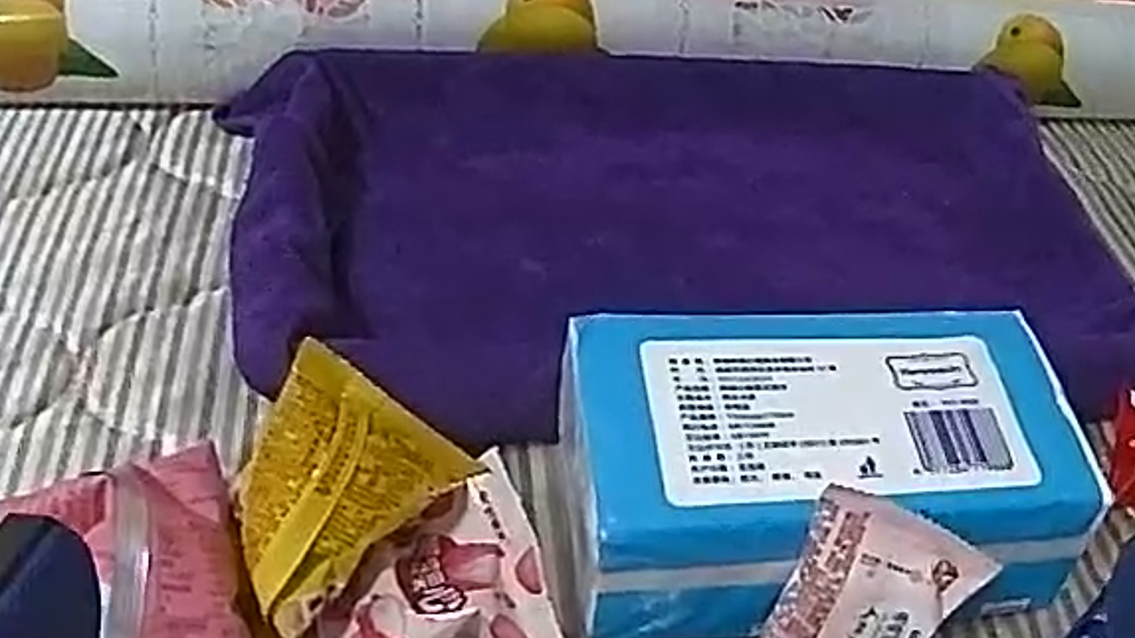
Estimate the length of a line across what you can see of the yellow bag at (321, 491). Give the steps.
True size: about 4.9 cm
Opposite edges: (259, 426), (379, 552)
Size in pixels = sqrt((379 - 259)^2 + (552 - 426)^2) = 174 px
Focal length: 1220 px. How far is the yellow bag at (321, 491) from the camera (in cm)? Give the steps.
Depth = focal length * true size / size in pixels = 1220 * 4.9 / 174 = 34.4 cm
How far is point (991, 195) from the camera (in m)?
0.54
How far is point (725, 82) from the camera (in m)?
0.58
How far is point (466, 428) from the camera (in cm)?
39.5
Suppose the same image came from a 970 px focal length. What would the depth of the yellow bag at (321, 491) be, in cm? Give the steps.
Depth = focal length * true size / size in pixels = 970 * 4.9 / 174 = 27.3 cm
